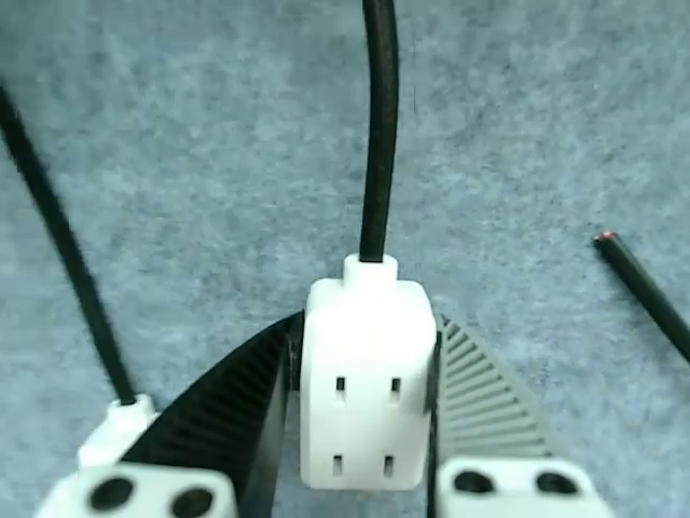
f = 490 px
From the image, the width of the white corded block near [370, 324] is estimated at 2.8cm.
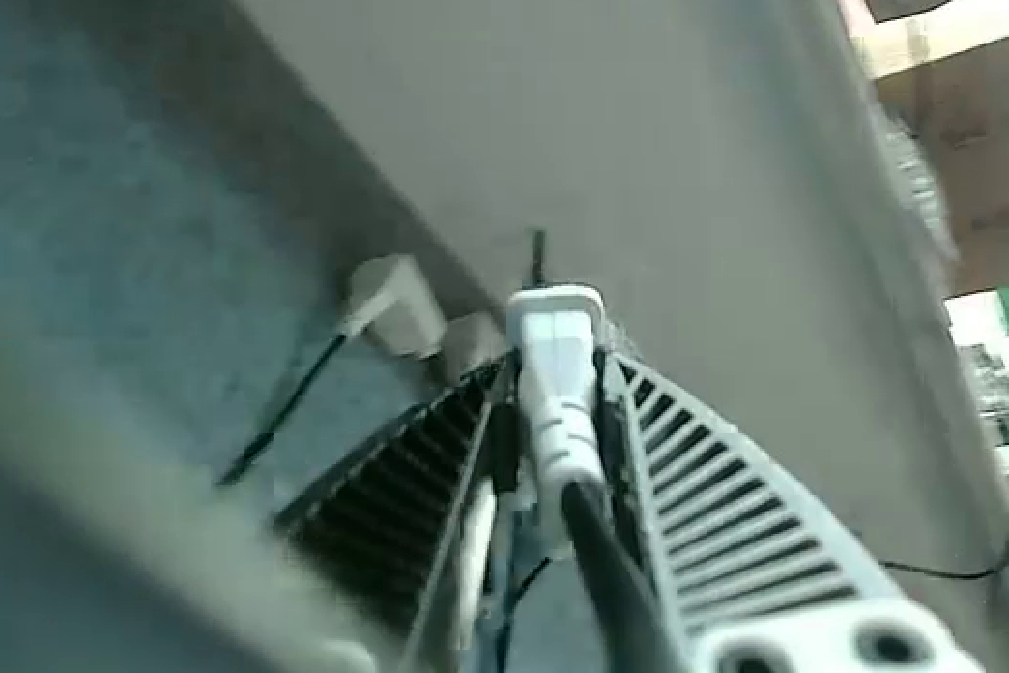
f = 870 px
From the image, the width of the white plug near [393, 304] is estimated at 5.0cm.
